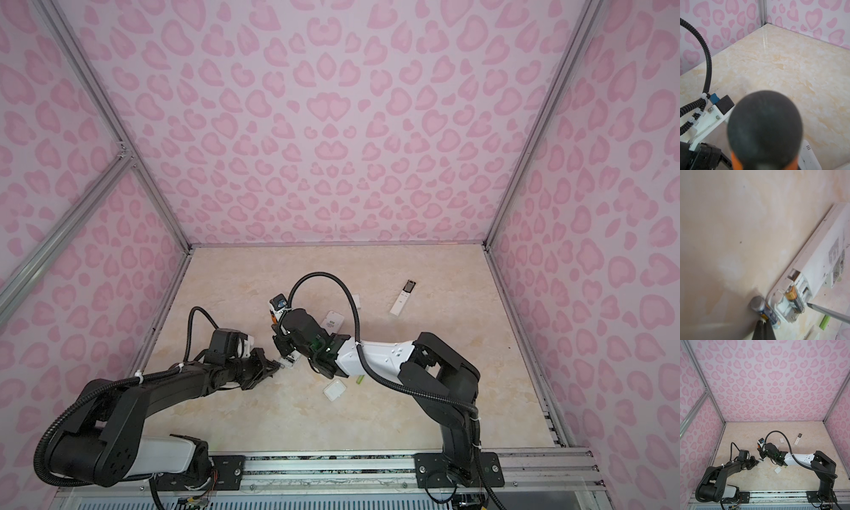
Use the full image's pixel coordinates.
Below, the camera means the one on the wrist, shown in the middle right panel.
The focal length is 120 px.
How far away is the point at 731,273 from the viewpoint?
0.07 m

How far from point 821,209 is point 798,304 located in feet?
0.29

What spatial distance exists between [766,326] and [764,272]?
36mm

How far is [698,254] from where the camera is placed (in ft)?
0.17

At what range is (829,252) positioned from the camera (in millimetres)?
115

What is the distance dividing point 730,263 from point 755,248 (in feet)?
0.06

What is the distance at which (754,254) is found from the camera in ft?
0.24

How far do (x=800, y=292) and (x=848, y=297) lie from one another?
520mm

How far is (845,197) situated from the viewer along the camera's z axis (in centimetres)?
15.5

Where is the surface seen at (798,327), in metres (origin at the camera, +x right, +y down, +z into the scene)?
(0.049, 0.100, 0.168)

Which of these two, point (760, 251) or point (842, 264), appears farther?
point (842, 264)

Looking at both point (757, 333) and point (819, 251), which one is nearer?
point (757, 333)

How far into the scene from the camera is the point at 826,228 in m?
0.11

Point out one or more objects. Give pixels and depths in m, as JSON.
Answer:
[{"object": "batteries", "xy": [793, 299], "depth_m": 0.095}, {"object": "lime-green battery", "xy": [824, 322], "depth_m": 0.260}, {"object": "white remote control", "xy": [822, 257], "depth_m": 0.109}]

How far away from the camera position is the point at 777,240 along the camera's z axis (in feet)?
0.28

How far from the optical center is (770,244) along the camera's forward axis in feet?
0.26

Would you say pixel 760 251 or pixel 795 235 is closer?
pixel 760 251

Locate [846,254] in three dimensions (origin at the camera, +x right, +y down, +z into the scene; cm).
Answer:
(11.6, 0.0, 16.9)
